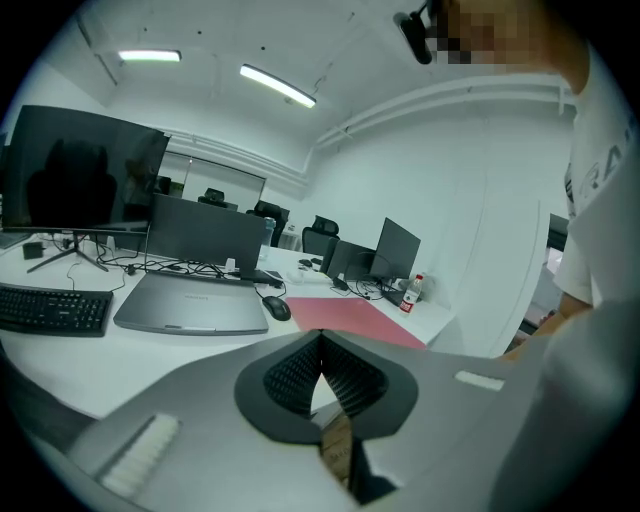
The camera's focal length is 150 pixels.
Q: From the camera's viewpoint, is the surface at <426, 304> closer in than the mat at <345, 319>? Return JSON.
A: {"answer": false}
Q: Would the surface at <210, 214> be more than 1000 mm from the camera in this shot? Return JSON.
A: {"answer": false}
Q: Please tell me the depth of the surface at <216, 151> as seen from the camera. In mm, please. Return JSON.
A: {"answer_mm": 2473}
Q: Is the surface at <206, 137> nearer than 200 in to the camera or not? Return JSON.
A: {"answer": true}
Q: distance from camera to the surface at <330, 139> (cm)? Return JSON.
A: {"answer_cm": 265.9}
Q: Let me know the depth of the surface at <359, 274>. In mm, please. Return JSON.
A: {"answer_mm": 990}
